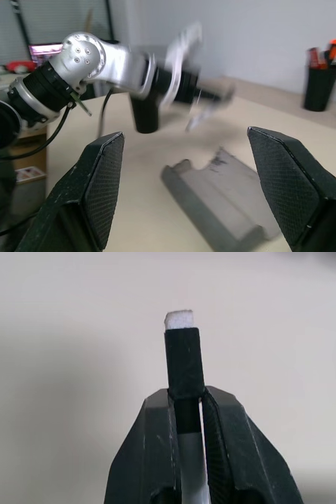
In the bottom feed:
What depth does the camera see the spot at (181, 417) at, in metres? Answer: Roughly 0.090 metres from the viewpoint.
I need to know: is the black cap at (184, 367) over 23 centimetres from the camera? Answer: no
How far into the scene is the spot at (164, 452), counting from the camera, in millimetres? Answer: I'd say 65 millimetres.
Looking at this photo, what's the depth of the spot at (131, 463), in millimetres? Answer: Approximately 65 millimetres.
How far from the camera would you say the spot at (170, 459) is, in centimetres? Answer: I'd estimate 6.4 centimetres.
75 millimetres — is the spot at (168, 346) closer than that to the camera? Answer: no
